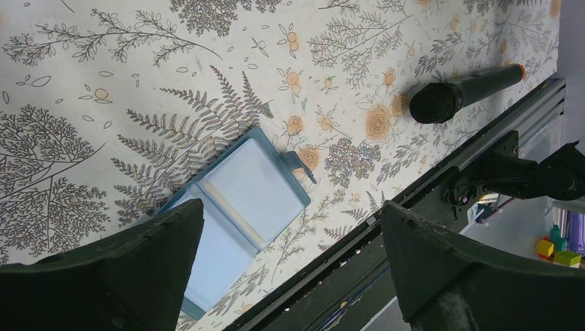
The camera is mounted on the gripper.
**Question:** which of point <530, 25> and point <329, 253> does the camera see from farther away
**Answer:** point <530, 25>

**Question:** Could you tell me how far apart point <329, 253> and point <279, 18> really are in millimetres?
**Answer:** 259 millimeters

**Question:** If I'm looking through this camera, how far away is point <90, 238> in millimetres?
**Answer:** 219 millimeters

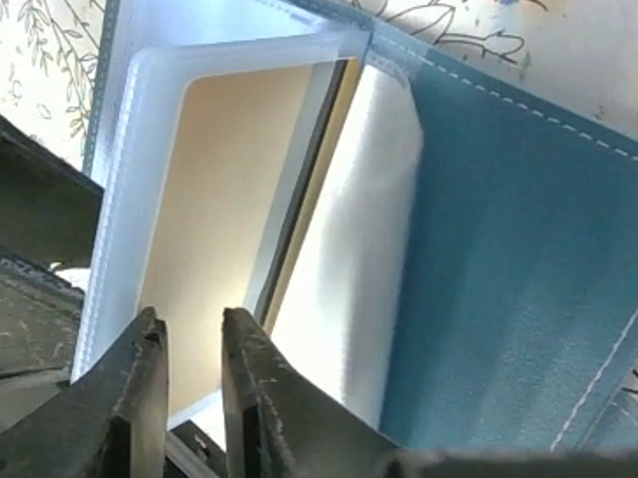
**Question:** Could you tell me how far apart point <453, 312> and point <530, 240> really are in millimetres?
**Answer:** 24 millimeters

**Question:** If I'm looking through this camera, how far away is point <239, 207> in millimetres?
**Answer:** 159 millimeters

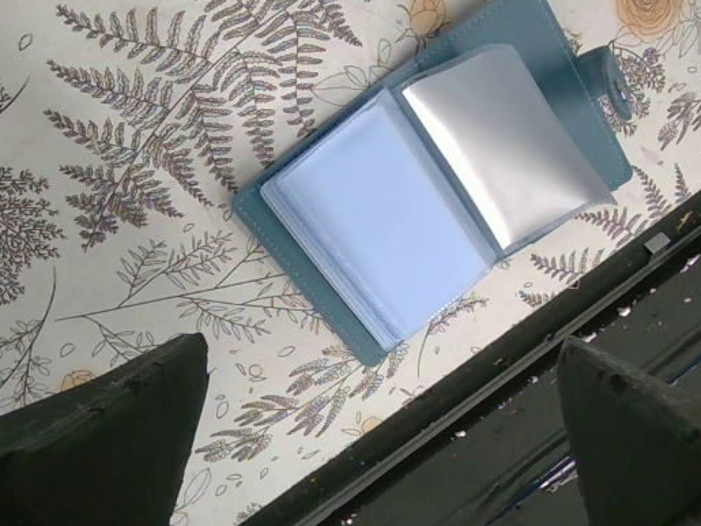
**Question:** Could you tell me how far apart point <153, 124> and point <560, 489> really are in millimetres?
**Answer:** 289 millimeters

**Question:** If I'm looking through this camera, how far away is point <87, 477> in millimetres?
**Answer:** 92 millimeters

